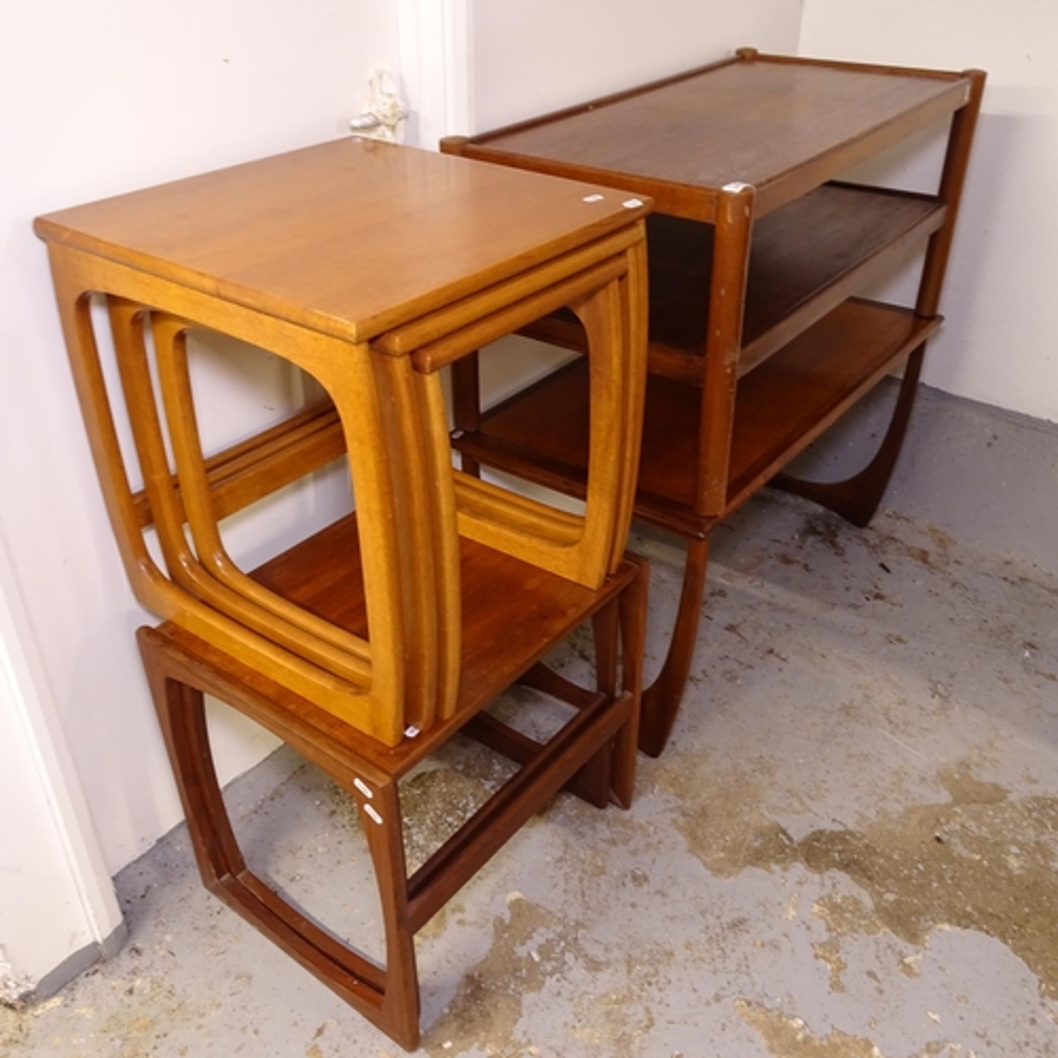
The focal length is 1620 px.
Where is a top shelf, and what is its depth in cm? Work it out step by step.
Location: (731, 130)
Endpoints: (447, 151), (968, 100)
Size in the image = sqrt((968 - 447)**2 + (151 - 100)**2) = 523 px
Real size ~ 63.6 cm
Depth = focal length * real size / size in the image = 1620 * 63.6 / 523 = 197.0 cm
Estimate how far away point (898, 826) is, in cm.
202.0
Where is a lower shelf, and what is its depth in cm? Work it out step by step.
Location: (673, 415)
Endpoints: (458, 449), (936, 326)
Size in the image = sqrt((936 - 458)**2 + (449 - 326)**2) = 494 px
Real size ~ 64.8 cm
Depth = focal length * real size / size in the image = 1620 * 64.8 / 494 = 212.5 cm
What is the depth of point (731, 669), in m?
2.28
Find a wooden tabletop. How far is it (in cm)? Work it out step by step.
Location: (345, 231)
Endpoints: (41, 235), (646, 210)
Size in the image = sqrt((646 - 41)**2 + (235 - 210)**2) = 606 px
Real size ~ 57.3 cm
Depth = focal length * real size / size in the image = 1620 * 57.3 / 606 = 153.2 cm
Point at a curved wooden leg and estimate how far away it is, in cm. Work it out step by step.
Location: (259, 896)
Endpoints: (140, 633), (415, 1044)
Size in the image = sqrt((415 - 140)**2 + (1044 - 633)**2) = 495 px
Real size ~ 54.6 cm
Depth = focal length * real size / size in the image = 1620 * 54.6 / 495 = 178.7 cm
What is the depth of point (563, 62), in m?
2.06
